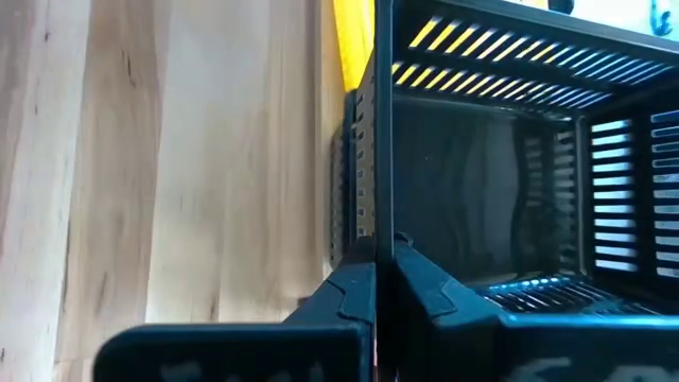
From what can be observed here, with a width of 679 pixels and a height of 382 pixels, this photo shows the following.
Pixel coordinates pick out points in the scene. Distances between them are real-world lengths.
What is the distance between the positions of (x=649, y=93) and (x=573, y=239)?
0.100m

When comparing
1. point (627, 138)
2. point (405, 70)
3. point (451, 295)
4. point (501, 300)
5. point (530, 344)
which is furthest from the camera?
point (627, 138)

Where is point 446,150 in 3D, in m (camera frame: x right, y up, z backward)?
(0.061, 0.025, -0.210)

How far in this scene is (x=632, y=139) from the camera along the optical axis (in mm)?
218

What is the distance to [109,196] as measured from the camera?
0.209 metres

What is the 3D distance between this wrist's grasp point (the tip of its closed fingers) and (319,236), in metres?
0.166

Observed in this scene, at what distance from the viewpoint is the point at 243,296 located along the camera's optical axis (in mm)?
243

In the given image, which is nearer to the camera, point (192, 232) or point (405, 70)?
point (405, 70)

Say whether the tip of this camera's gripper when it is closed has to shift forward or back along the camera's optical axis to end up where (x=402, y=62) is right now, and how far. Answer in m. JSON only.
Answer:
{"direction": "forward", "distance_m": 0.061}

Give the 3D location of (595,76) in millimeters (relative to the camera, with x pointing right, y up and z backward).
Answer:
(138, 64, -189)

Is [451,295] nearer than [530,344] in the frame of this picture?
No

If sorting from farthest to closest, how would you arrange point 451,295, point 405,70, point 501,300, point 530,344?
point 501,300, point 405,70, point 451,295, point 530,344

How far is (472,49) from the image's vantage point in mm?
162

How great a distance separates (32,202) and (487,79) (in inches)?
10.41

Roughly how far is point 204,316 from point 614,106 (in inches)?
11.98

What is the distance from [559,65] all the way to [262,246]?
0.214m

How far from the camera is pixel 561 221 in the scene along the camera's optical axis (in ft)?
0.771

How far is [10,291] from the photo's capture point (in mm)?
187

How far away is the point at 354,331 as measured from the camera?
35 millimetres

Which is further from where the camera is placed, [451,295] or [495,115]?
[495,115]

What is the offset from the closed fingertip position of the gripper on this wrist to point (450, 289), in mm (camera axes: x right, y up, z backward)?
(11, -1, 39)

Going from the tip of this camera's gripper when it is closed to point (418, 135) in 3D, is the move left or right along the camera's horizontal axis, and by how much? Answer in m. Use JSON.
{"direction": "right", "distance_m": 0.033}

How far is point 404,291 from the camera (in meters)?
0.075

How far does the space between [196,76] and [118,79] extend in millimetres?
46

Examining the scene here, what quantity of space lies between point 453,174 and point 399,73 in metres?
0.070

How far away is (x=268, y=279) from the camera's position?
0.827 ft

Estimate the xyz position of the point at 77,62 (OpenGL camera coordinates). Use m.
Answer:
(-0.160, 0.078, -0.204)
